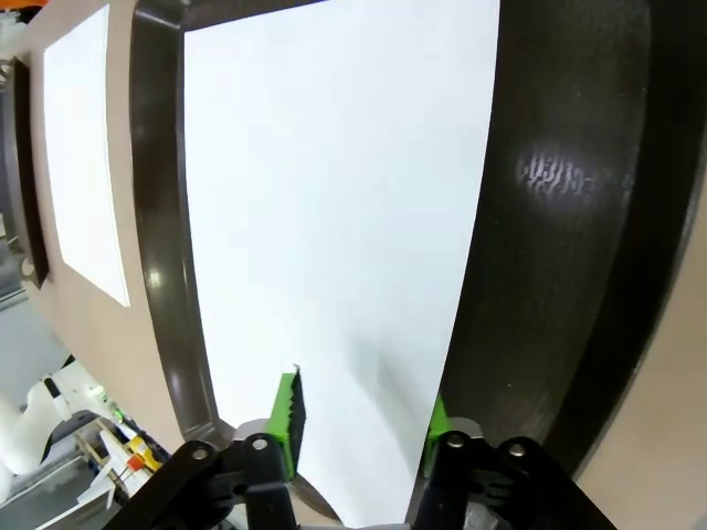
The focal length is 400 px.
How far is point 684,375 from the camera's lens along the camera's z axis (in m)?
0.11

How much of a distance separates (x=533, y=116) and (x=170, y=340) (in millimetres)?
281

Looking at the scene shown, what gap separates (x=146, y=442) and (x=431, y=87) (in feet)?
3.40

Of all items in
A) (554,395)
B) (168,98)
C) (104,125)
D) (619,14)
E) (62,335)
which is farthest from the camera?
(62,335)

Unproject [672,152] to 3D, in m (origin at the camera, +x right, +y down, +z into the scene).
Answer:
(0.105, -0.040, 0.097)

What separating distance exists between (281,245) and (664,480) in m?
0.22

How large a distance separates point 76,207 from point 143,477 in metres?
0.96

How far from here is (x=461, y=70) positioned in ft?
0.43

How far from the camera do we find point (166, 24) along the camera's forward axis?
190 millimetres

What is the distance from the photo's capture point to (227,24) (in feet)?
0.58

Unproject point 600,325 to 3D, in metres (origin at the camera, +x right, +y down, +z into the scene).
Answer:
(0.093, 0.019, 0.131)

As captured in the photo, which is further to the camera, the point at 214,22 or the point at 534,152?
the point at 214,22

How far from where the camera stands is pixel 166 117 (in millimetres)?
219

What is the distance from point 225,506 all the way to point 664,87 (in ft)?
0.60

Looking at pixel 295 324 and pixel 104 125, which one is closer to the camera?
pixel 295 324

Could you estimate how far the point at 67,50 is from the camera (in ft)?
0.98

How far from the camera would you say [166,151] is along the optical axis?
22.9 cm

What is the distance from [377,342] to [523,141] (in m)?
0.12

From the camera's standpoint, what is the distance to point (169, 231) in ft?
0.82

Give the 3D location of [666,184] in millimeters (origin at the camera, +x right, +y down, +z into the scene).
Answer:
(104, -30, 101)

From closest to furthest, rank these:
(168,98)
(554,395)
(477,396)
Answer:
(554,395)
(477,396)
(168,98)

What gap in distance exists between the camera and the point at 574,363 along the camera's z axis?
141 mm
